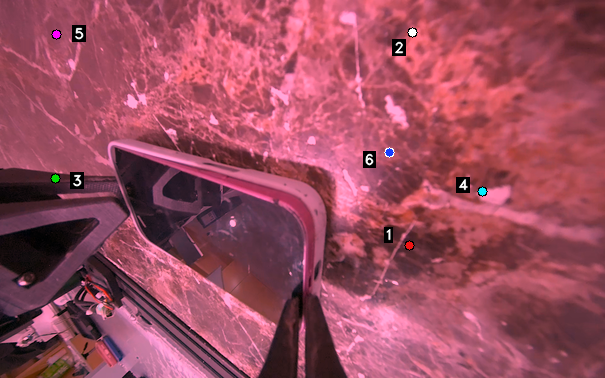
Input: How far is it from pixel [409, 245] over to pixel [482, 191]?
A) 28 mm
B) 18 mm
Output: A
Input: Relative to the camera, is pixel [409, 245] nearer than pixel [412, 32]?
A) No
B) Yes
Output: A
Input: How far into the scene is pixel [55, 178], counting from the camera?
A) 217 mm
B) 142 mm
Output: B
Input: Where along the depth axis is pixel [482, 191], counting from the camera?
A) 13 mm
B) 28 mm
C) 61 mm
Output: C
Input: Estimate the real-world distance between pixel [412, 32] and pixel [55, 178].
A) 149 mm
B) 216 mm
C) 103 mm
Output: B
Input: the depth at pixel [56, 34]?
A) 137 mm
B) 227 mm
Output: A
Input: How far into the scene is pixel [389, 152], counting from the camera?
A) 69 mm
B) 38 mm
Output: A
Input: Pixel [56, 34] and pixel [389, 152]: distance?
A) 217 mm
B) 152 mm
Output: A
